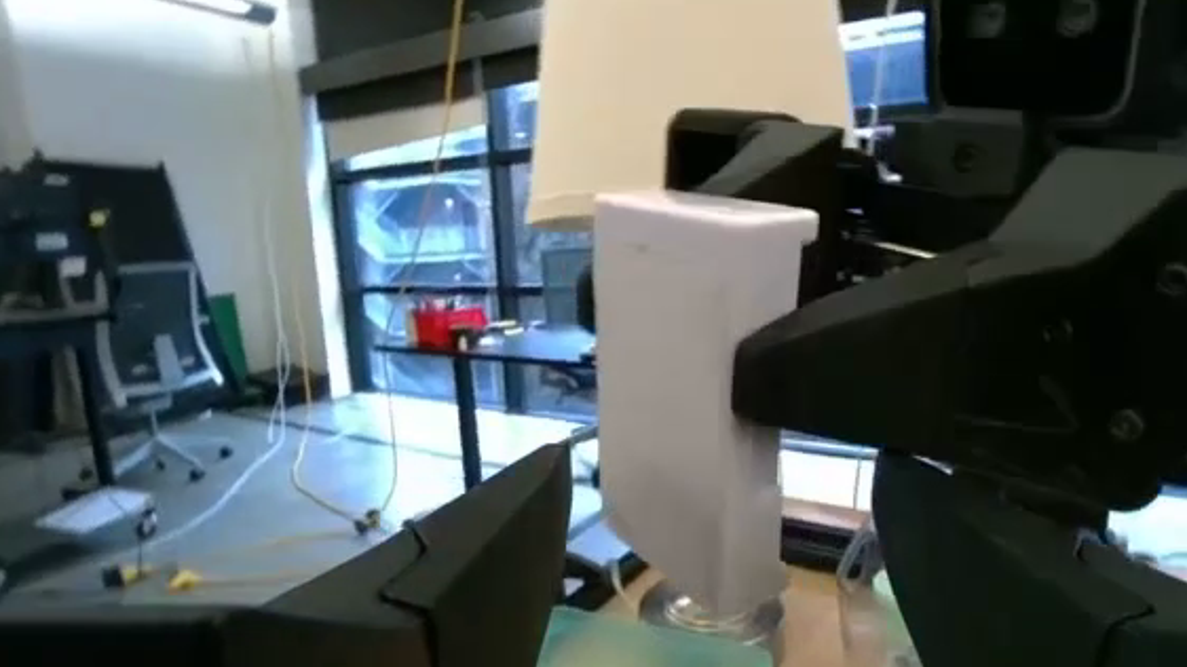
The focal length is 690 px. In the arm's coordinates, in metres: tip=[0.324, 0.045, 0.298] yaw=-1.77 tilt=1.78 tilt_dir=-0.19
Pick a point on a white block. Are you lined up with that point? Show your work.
White block: pixel (693, 372)
Spot straight below the gripper: (720, 476)
Offset right in the image ≈ -0.004 m
Offset up in the image ≈ -0.008 m (as if seen from straight overhead; perspective puts the point's pixel above the landing spot)
Image right, in the arm's axes = (cos(yaw), sin(yaw)) = (cos(-1.77), sin(-1.77)) = (-0.198, -0.980)
Image up, in the arm's axes = (-sin(yaw), cos(yaw)) = (0.980, -0.198)
Move = offset right × image right + offset up × image up = -0.004 × (-0.198, -0.980) + (-0.008) × (0.980, -0.198) = (-0.007, 0.006) m
New position = tip + move = (0.324, 0.045) + (-0.007, 0.006) = (0.317, 0.051) m
Distance to move = √((-0.007)² + 0.006²) = 0.009 m
Lined up (within 0.02 m)? 0.009 < 0.02, so yes
